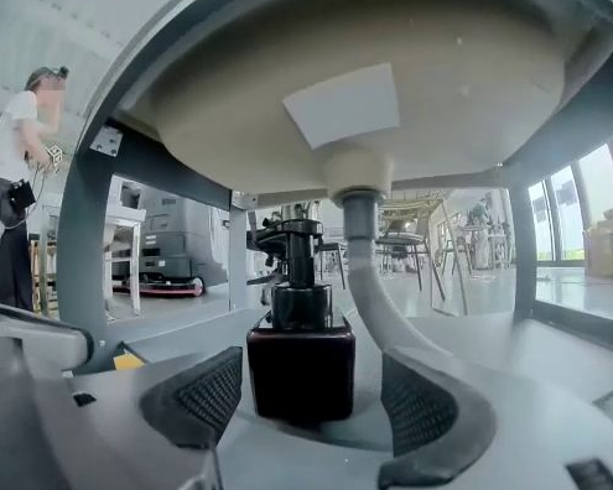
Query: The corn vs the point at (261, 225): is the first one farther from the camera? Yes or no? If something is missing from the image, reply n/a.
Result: n/a
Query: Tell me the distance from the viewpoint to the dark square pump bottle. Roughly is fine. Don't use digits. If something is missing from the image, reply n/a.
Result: Ninety millimetres
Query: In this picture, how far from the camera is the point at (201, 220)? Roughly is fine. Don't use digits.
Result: One thousand three hundred ninety-five millimetres
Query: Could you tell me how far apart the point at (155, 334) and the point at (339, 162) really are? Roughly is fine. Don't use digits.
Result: Three hundred sixty millimetres
